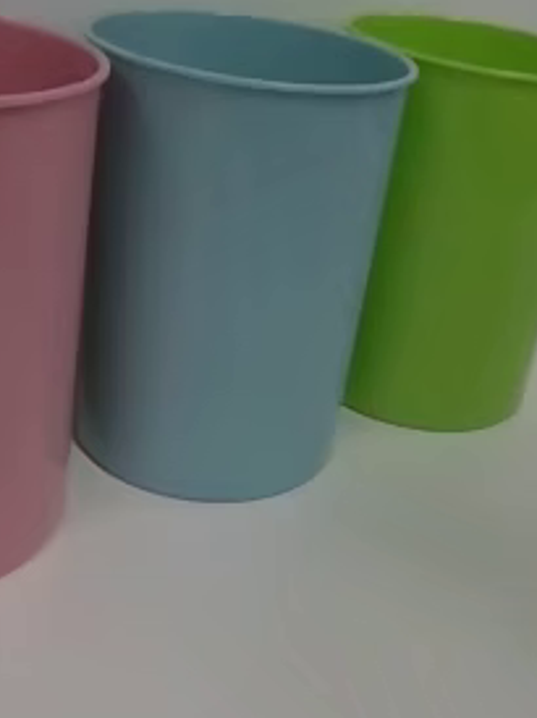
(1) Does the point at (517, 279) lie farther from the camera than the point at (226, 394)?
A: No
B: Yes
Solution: B: Yes
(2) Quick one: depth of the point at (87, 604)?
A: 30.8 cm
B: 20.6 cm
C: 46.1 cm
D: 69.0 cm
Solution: C: 46.1 cm
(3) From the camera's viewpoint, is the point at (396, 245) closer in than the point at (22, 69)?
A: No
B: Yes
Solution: A: No
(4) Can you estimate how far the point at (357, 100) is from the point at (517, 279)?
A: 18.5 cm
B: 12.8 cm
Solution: A: 18.5 cm
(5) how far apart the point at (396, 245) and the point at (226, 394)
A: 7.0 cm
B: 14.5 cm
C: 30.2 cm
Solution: B: 14.5 cm
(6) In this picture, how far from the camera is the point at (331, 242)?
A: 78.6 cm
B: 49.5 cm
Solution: B: 49.5 cm
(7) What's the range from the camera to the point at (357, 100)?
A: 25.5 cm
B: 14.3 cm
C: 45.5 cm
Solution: C: 45.5 cm
